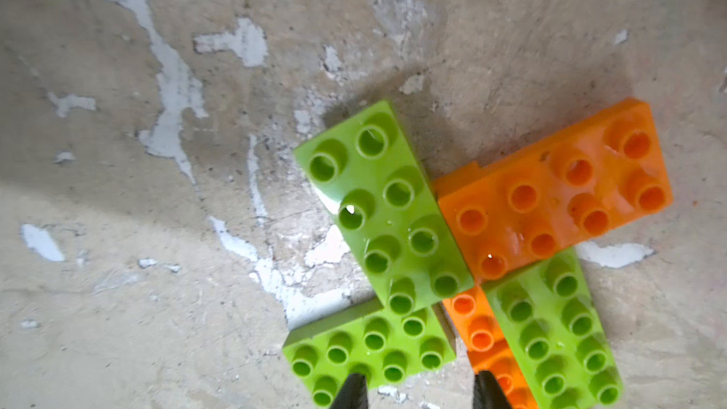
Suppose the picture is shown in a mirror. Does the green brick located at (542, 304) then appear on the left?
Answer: yes
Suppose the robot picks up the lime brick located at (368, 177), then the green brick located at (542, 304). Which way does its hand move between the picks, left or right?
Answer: right
